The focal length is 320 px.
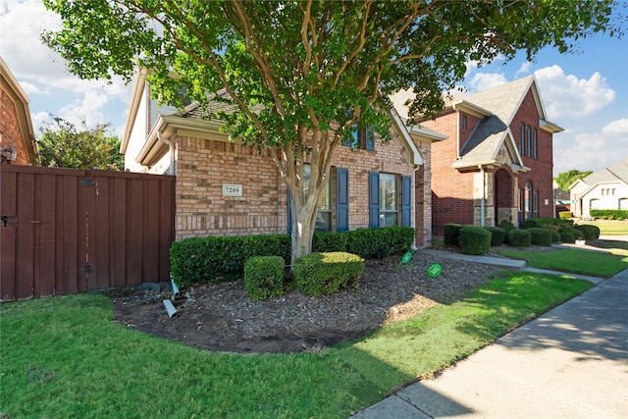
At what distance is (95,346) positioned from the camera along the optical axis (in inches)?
141

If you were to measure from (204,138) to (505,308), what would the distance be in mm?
6774

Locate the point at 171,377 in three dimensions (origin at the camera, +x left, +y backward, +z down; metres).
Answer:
(1.35, -2.98, 1.59)

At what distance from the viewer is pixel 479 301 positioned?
5770mm

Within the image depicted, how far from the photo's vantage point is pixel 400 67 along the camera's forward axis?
7270 mm

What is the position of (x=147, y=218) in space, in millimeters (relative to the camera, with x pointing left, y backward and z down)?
(3491, -6613, 185)

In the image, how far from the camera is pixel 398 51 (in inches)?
263

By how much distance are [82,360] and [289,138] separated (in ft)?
13.8

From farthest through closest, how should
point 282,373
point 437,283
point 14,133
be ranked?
point 14,133 > point 437,283 > point 282,373

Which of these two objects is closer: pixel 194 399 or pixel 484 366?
pixel 194 399

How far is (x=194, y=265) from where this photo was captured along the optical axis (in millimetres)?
6094

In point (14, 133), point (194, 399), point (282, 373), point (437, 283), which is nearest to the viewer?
point (194, 399)

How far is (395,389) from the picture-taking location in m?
2.96

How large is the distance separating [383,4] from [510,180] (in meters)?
13.5

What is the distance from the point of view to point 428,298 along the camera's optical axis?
593cm

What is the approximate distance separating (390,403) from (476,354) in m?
1.61

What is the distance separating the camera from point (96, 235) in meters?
6.09

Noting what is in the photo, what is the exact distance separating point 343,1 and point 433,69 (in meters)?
3.18

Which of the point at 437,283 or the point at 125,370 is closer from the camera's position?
the point at 125,370

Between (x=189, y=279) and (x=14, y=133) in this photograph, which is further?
(x=14, y=133)

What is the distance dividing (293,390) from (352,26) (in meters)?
5.34

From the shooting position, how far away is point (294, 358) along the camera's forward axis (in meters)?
3.47

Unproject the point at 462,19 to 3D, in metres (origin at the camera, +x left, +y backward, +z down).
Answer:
(-2.78, -5.89, -3.56)
